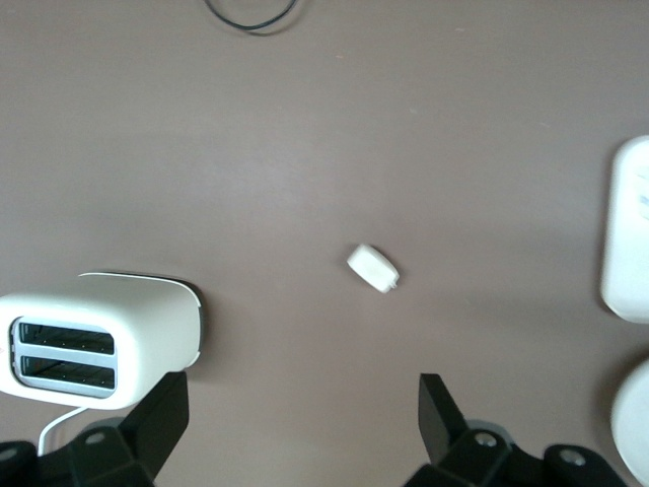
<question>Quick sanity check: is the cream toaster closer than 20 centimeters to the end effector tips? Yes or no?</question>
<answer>No.</answer>
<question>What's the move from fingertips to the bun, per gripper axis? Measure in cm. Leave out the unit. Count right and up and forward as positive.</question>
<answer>(+6.7, +0.6, +35.1)</answer>
